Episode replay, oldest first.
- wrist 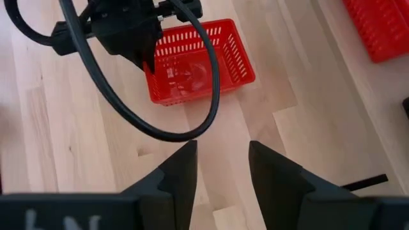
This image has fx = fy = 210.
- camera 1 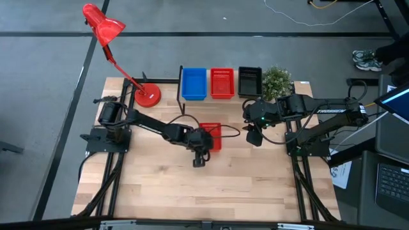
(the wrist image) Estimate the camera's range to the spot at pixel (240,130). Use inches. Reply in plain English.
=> Approximately 13.6 inches.
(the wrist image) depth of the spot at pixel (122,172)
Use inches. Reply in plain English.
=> The depth is 13.3 inches.
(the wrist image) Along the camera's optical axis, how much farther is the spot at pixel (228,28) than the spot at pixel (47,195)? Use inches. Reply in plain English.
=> Roughly 11.5 inches farther from the camera.
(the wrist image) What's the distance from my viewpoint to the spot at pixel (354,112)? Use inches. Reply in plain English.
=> Maybe 13.5 inches.
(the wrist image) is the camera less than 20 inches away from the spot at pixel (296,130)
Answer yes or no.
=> Yes
